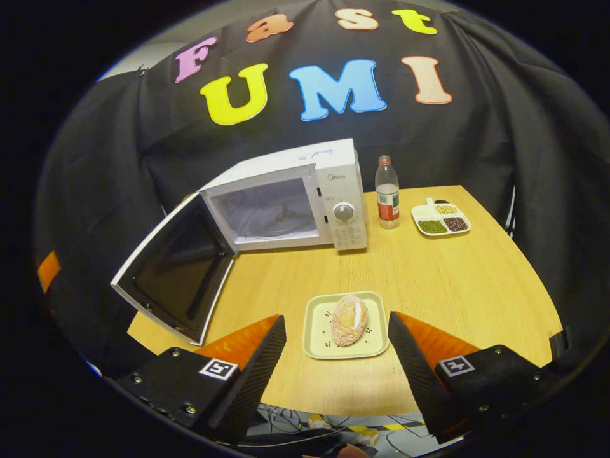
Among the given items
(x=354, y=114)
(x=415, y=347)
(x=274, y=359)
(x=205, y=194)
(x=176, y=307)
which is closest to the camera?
(x=415, y=347)

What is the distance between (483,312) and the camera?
9.15 inches

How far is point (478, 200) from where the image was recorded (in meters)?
0.648

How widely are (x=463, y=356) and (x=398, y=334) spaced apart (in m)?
0.055

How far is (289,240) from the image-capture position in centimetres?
53.6

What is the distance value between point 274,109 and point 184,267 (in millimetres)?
702

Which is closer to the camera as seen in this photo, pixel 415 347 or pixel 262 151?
pixel 415 347

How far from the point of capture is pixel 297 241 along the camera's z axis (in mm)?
533

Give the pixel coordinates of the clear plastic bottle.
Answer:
[387,194]

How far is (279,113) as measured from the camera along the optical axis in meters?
0.680

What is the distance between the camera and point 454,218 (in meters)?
0.448

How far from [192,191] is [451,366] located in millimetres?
1147

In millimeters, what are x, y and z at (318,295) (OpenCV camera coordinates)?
(24, 157, 403)

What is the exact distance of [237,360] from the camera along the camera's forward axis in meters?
0.080

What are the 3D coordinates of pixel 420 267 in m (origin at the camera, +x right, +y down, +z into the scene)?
(0.248, 0.095, 0.382)

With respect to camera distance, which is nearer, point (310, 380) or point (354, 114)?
point (310, 380)

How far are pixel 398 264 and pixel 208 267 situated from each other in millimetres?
464

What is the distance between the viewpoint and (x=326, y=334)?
319 mm
